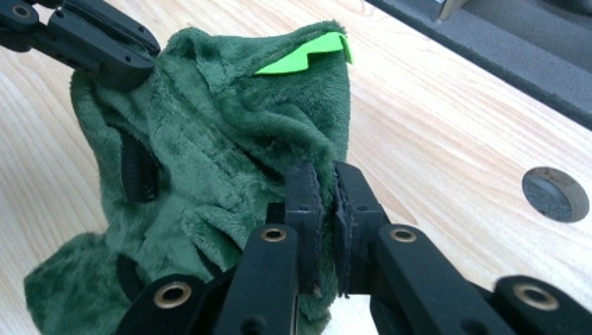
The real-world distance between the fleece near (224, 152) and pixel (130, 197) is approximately 6 cm.
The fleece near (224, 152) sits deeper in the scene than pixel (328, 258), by 3 cm.
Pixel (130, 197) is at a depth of 15 cm.
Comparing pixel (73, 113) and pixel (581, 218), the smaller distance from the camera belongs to pixel (581, 218).
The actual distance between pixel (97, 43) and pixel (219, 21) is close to 26 cm.
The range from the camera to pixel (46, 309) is 18 cm.
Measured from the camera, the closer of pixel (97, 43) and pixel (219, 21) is pixel (97, 43).
